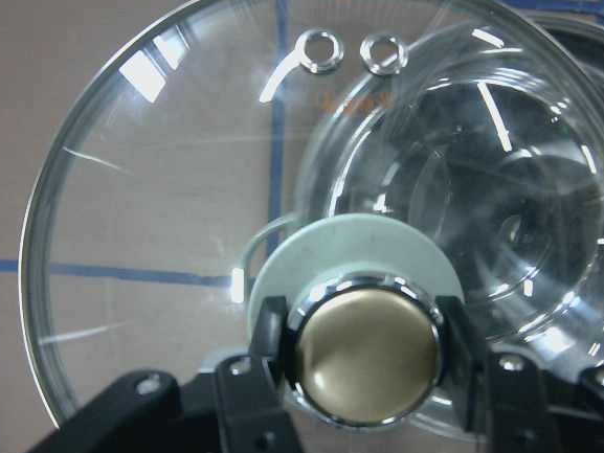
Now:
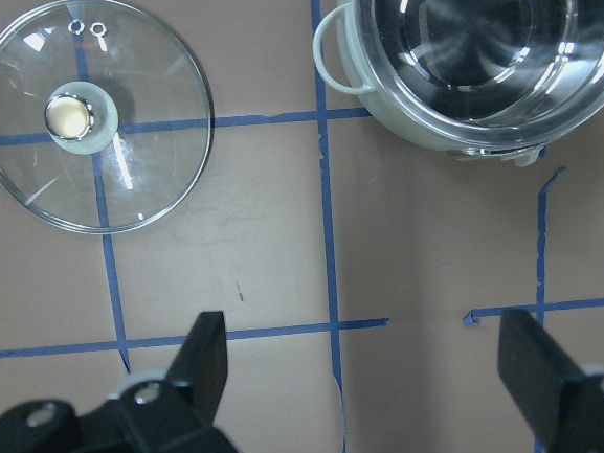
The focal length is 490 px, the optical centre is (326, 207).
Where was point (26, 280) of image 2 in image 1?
out of view
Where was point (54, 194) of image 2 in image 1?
out of view
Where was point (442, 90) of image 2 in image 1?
hidden
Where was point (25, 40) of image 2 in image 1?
out of view
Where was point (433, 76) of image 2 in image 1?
hidden
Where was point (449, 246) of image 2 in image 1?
out of view
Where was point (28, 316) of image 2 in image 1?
out of view
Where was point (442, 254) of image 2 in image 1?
out of view
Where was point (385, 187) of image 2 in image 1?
hidden
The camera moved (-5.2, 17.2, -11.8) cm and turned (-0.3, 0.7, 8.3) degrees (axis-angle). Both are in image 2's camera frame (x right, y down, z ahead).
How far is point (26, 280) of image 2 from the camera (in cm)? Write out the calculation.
Same point in image 1: out of view, so can't triangulate
Depth ≈ 53.0 cm
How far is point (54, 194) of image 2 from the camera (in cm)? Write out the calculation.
Same point in image 1: out of view, so can't triangulate
Depth ≈ 51.5 cm
